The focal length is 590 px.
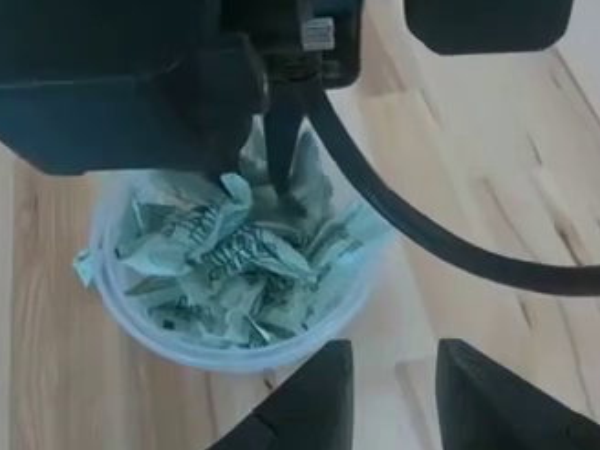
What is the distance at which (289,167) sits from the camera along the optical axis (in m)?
0.21

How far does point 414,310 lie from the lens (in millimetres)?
261

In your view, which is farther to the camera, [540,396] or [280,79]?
[280,79]

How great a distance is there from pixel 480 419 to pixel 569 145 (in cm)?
27.1

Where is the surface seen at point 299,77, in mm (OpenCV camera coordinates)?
(0, -37, 153)

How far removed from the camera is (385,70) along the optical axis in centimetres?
33.8

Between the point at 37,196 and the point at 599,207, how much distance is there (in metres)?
0.28

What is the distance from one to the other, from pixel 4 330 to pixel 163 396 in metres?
0.07

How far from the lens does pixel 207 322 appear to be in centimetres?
21.1

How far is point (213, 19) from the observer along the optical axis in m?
0.09

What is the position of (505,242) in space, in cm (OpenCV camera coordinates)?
(9.9, 0.8, 28.0)

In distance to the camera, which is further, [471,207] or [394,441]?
[471,207]

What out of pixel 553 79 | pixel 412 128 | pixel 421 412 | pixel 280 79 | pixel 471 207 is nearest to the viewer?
pixel 280 79

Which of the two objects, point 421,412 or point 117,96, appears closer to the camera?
point 117,96

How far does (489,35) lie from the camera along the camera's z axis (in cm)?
13.7

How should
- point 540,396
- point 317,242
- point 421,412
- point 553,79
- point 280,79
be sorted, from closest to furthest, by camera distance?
point 540,396
point 280,79
point 317,242
point 421,412
point 553,79

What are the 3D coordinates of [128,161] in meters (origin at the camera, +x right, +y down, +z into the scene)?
(-0.033, -0.012, 0.118)

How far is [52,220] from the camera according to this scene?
28.4 centimetres

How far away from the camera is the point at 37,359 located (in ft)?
0.81

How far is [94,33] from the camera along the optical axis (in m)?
0.10

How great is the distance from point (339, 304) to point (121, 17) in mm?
130

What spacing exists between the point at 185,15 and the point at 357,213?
0.420 ft

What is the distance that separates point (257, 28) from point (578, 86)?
0.28 meters
